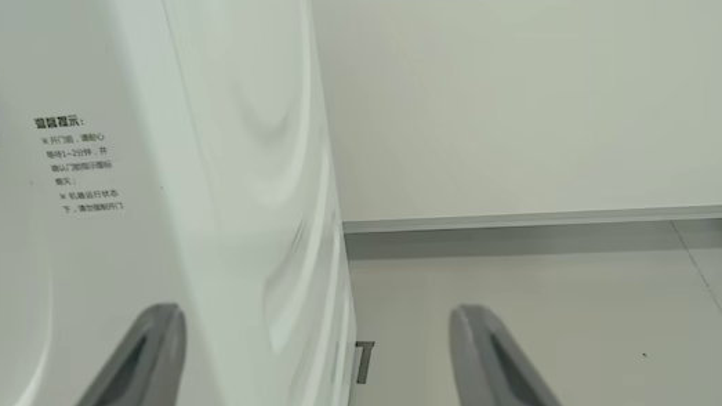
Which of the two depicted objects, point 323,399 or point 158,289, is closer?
point 158,289

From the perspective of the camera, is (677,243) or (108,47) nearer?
(108,47)

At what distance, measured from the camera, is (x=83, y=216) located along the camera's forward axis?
0.287m

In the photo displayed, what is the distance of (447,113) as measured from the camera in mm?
885

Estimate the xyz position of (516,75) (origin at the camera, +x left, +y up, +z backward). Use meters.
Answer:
(-0.186, 0.152, -0.852)

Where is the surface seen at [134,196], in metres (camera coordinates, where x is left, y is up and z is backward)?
(0.096, 0.003, -0.282)

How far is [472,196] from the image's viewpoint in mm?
943

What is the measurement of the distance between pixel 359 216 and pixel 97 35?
730 mm

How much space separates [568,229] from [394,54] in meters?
0.397

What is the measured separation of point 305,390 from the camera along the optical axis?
51.4cm

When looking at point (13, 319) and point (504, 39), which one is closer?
point (13, 319)

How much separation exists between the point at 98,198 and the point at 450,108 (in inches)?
25.54

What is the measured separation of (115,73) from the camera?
0.259 meters

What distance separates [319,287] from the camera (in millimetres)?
597

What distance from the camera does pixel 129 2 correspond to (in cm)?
26.1

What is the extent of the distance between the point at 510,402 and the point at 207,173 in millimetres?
265

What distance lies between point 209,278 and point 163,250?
0.119 ft

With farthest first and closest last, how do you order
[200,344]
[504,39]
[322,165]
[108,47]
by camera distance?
1. [504,39]
2. [322,165]
3. [200,344]
4. [108,47]

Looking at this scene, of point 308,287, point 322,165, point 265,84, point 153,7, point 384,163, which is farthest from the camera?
point 384,163

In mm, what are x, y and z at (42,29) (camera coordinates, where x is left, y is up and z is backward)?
(120, 66, -251)

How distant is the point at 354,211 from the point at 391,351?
226 mm

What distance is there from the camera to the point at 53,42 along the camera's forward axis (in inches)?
9.98

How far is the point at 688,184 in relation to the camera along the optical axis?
0.907 m
